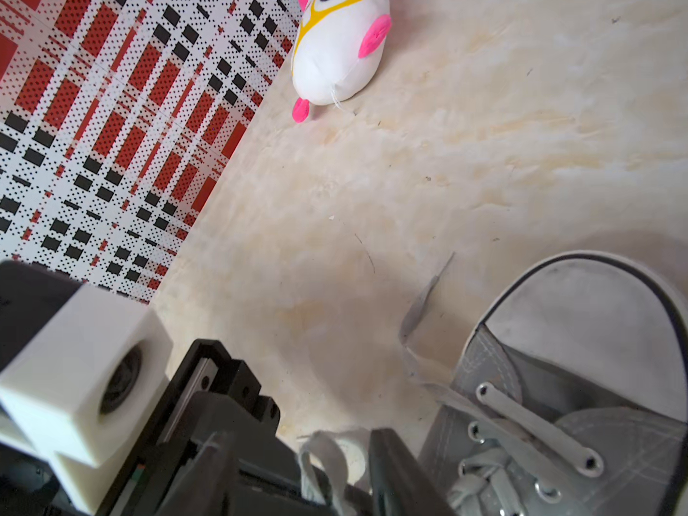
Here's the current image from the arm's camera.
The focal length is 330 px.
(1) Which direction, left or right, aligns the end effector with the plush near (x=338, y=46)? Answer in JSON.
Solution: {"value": "right"}
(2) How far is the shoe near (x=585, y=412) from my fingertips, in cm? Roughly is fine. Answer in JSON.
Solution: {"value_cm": 11}
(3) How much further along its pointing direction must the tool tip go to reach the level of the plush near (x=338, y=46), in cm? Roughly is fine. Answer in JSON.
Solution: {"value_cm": 32}
